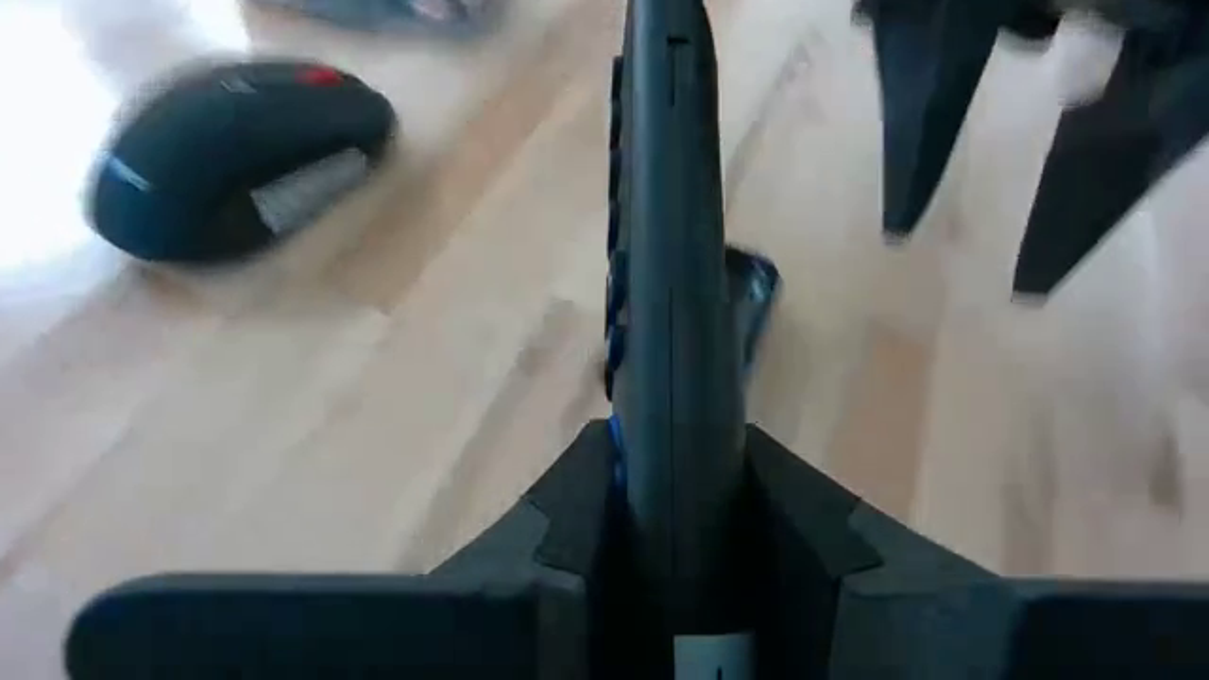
Measured along its longest side, the computer mouse at column 250, row 142 is about 3.7in.
From the lens, the computer mouse at column 250, row 142 is about 7.6in away.
